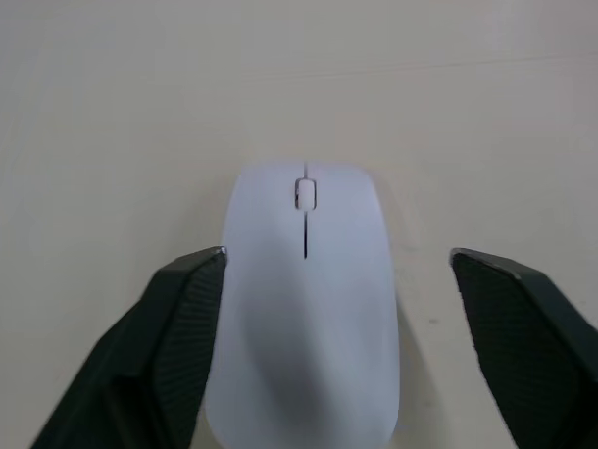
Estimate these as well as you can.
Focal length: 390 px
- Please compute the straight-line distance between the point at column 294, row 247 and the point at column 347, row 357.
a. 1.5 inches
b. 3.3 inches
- a
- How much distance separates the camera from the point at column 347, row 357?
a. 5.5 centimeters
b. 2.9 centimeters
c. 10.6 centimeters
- c
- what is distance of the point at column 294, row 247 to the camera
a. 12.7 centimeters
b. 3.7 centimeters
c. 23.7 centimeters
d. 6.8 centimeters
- a
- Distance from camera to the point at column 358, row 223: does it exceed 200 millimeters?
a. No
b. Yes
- a
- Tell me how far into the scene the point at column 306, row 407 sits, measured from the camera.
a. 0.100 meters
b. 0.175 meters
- a
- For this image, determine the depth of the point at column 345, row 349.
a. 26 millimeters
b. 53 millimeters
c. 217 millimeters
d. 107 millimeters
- d
